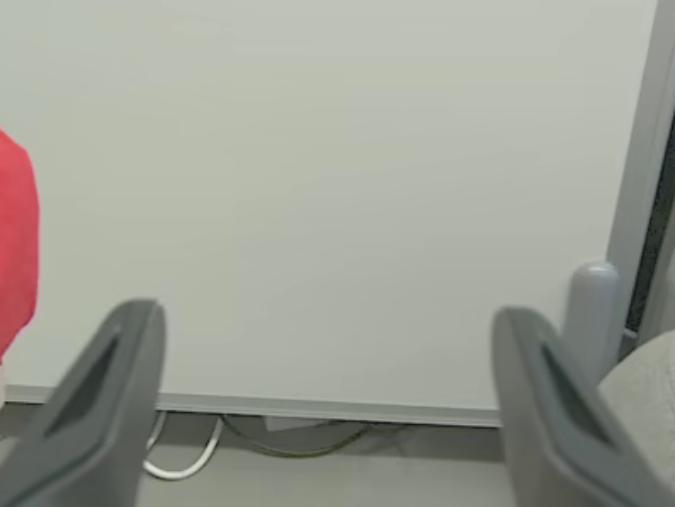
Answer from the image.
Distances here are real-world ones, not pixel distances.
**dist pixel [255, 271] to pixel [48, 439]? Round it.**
approx 65 cm

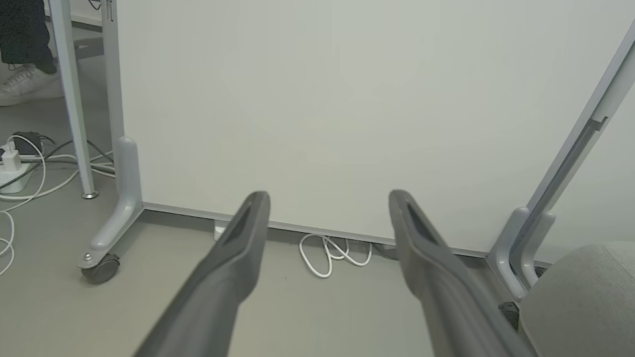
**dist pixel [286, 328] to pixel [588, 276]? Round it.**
approx 56 cm

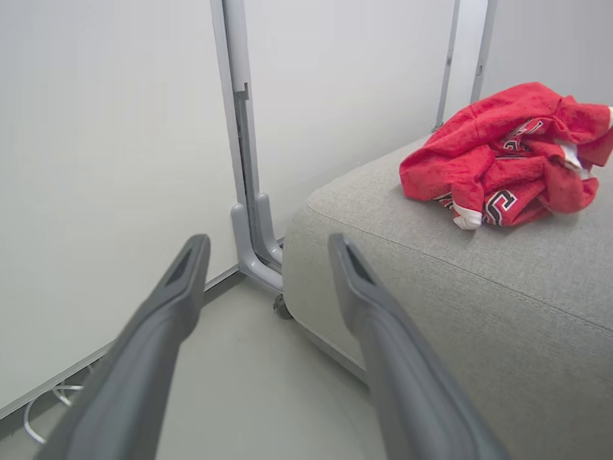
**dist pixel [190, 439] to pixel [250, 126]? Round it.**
approx 62 cm

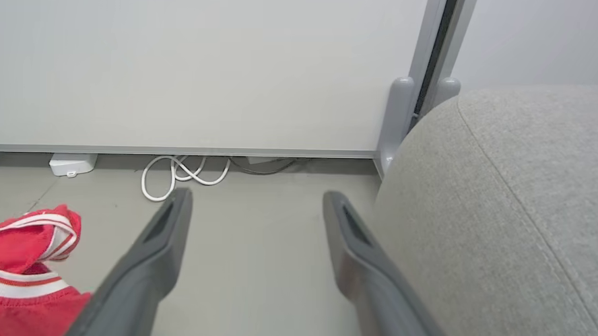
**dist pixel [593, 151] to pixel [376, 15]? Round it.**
approx 40 cm

